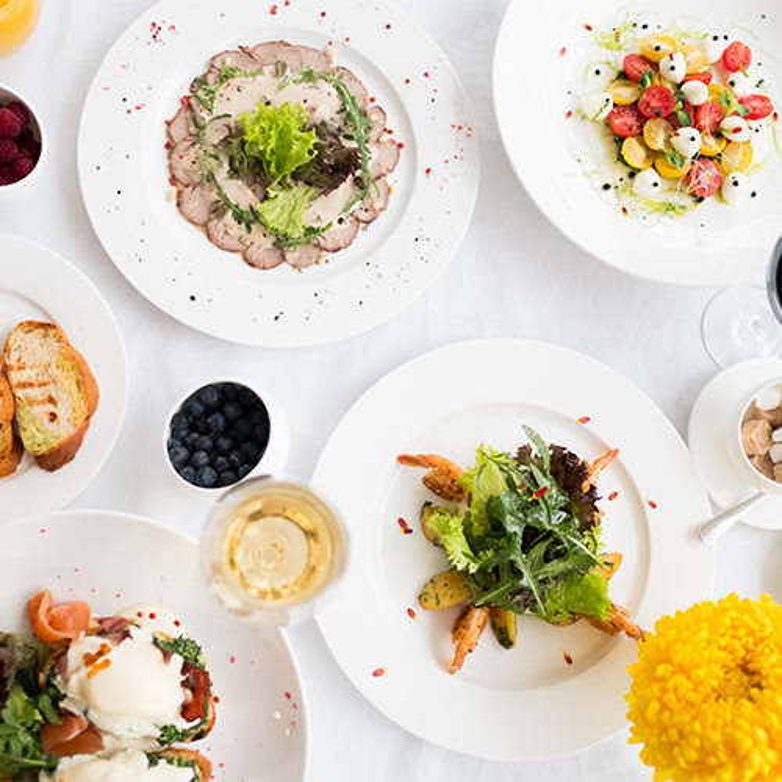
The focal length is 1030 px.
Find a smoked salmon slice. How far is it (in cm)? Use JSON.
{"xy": [57, 618], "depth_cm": 67.6}
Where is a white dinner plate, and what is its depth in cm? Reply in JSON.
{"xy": [402, 562], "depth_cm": 73.0}
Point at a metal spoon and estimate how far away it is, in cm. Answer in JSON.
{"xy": [728, 518], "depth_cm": 73.0}
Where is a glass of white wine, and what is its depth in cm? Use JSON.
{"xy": [272, 551], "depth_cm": 68.1}
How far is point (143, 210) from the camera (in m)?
0.73
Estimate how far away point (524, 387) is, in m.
0.74
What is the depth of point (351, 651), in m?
0.71
